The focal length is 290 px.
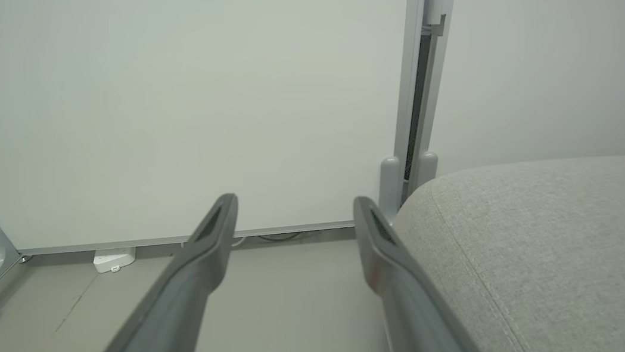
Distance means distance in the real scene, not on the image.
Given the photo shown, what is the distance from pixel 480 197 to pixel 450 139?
35.8 centimetres

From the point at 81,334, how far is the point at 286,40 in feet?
2.338

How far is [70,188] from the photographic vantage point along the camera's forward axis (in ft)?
1.968

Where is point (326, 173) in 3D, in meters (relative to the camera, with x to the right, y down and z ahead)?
(0.029, -0.006, 0.642)

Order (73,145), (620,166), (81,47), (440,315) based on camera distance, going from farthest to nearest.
(73,145) → (81,47) → (620,166) → (440,315)

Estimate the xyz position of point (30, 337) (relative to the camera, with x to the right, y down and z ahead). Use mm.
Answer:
(-598, 341, 542)

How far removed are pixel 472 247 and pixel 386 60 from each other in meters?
0.386

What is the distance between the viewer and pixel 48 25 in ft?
1.482

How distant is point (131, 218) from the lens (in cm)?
65.2

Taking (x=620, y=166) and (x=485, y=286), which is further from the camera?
(x=620, y=166)

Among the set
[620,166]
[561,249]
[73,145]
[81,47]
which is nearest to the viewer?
[561,249]

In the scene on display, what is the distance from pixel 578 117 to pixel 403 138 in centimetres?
38.7

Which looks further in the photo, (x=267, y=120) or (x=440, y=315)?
(x=267, y=120)

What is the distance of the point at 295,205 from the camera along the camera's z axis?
2.220ft

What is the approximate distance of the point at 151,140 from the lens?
0.566 meters

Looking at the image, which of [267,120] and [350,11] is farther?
[267,120]

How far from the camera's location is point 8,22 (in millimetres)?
441

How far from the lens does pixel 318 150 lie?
612 millimetres

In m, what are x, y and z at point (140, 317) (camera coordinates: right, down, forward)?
(-0.038, 0.031, 0.060)

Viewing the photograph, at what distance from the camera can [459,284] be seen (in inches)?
9.87

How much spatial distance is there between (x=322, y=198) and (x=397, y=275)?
1.970 ft

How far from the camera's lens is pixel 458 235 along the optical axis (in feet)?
0.934

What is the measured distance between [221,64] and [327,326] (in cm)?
53.4
